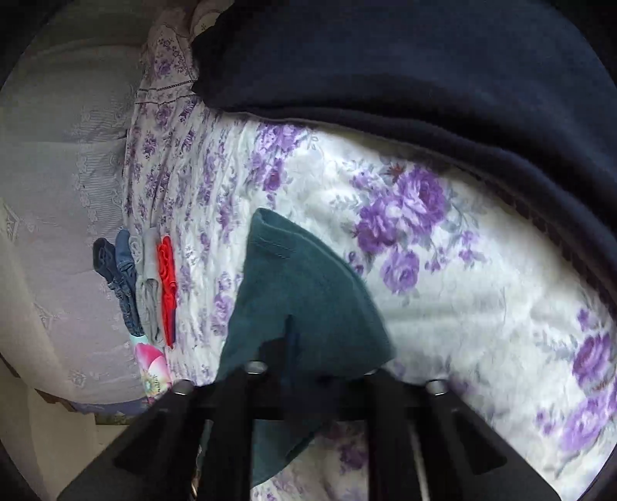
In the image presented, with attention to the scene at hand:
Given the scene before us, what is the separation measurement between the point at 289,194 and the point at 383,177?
6.1cm

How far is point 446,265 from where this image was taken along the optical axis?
66 mm

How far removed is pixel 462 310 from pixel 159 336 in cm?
62.0

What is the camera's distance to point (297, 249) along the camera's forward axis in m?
0.115

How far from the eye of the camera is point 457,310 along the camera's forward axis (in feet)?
0.204

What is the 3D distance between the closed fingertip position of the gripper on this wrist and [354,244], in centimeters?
5.7

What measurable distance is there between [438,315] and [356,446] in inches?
3.31

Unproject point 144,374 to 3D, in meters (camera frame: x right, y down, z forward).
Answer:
(-0.537, 0.370, 0.567)

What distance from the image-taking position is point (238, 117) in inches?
7.78

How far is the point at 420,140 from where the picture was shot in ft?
0.210

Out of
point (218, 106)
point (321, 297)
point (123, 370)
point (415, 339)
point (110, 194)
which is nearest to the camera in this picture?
point (415, 339)

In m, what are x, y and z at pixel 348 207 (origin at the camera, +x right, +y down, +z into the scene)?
(0.017, -0.023, 0.098)

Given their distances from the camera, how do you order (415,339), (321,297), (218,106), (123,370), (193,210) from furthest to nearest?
(123,370) → (193,210) → (218,106) → (321,297) → (415,339)

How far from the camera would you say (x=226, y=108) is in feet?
0.662

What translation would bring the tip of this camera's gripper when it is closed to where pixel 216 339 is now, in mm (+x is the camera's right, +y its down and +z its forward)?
(-106, 53, 115)

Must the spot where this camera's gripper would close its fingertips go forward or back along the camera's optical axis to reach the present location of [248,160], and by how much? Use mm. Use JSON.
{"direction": "forward", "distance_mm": 43}

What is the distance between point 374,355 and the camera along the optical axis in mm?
85

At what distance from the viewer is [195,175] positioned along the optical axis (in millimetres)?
318

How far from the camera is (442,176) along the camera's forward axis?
66 mm

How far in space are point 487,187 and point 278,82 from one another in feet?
0.448

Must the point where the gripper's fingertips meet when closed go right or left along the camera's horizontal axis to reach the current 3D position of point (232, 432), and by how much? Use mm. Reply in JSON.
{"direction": "left", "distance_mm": 22}

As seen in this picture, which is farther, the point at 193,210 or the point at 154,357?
the point at 154,357

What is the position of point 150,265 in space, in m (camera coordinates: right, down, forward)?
(-0.333, 0.010, 0.416)

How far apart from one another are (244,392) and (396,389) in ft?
0.168

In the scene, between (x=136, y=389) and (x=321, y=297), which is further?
(x=136, y=389)

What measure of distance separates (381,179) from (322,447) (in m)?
0.150

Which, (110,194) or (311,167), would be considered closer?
(311,167)
